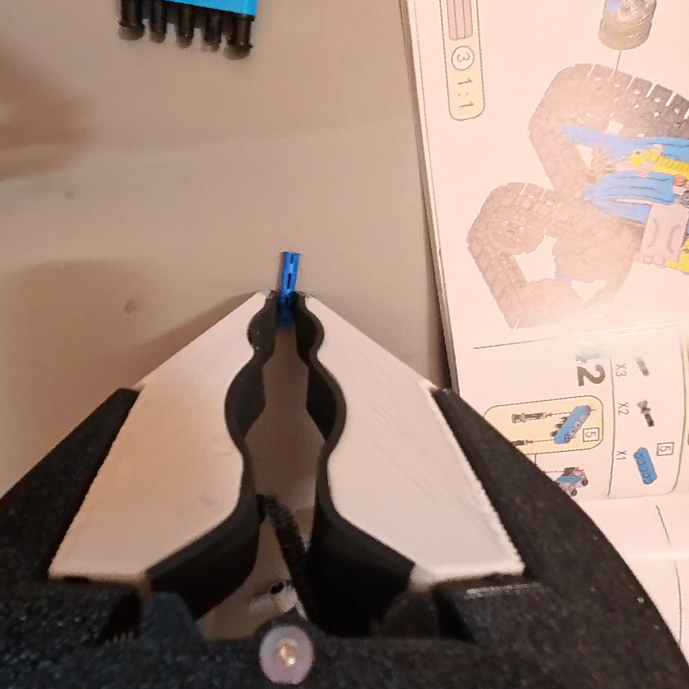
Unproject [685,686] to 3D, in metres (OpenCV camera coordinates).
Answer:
(0.036, 0.037, 0.057)

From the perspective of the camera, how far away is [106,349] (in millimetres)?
156

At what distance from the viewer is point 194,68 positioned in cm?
13.9

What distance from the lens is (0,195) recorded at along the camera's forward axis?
145 mm

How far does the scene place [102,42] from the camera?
0.137 meters

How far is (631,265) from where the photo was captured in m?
0.145

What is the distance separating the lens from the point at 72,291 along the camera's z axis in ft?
0.499

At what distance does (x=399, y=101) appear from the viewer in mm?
143

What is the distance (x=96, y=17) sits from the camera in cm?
13.6

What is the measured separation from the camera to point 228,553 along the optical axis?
69 millimetres
